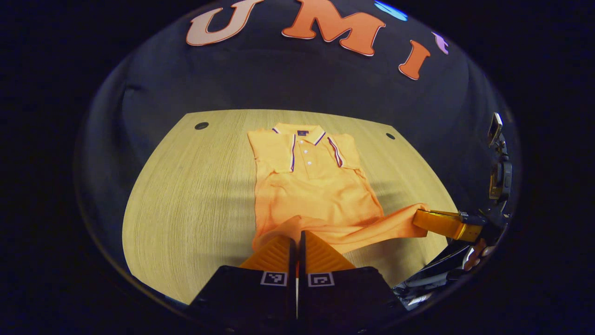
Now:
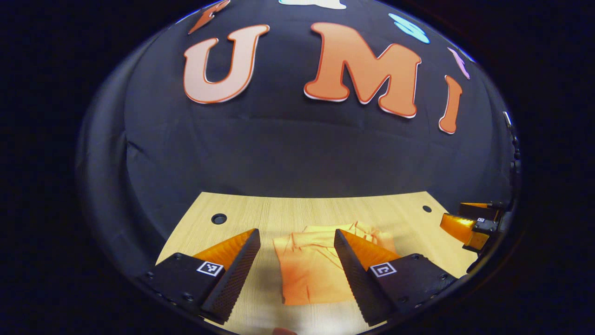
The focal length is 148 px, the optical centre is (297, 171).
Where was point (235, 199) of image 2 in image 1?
[216, 113]
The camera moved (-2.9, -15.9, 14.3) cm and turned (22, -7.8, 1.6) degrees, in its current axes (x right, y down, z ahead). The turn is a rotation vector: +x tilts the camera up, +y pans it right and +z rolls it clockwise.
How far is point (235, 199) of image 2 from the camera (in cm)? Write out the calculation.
In image 1: (216, 113)
Lens distortion: too large to triangulate
Depth by eye ≈ 48.2 cm
